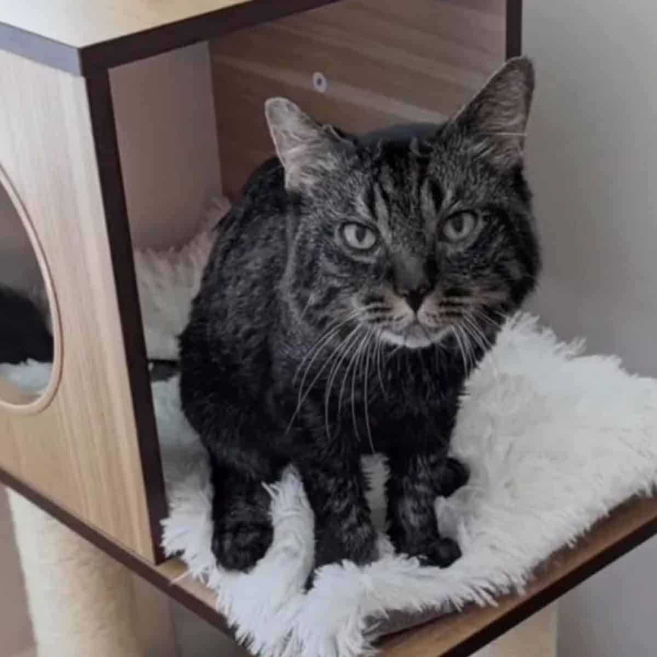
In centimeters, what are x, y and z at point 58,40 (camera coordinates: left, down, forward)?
(16, -17, 75)

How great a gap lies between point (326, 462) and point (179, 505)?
0.13 m

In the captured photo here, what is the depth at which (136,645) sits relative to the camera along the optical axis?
120 centimetres

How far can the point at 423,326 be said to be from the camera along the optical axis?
78 centimetres

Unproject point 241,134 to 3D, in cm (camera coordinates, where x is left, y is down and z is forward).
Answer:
(9, -19, 124)

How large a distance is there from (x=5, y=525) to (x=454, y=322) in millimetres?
782

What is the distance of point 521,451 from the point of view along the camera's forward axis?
95 centimetres

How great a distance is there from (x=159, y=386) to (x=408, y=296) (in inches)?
14.4

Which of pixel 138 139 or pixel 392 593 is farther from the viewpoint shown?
pixel 138 139

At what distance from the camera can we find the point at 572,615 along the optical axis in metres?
1.40

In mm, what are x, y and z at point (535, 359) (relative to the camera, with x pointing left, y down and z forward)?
(-177, 27, 1074)

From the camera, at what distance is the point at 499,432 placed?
986mm

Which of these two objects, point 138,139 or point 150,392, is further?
point 138,139

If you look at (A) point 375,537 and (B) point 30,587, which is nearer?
(A) point 375,537

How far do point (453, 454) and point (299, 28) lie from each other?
410 mm

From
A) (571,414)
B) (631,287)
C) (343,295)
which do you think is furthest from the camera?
(631,287)

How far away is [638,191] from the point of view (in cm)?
114

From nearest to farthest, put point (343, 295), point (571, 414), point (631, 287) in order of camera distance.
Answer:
point (343, 295) → point (571, 414) → point (631, 287)

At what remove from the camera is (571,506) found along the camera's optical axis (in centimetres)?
88

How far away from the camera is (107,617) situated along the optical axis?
116cm

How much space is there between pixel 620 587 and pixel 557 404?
41 cm

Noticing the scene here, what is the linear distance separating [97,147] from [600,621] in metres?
0.86

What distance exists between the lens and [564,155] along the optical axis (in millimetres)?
1183
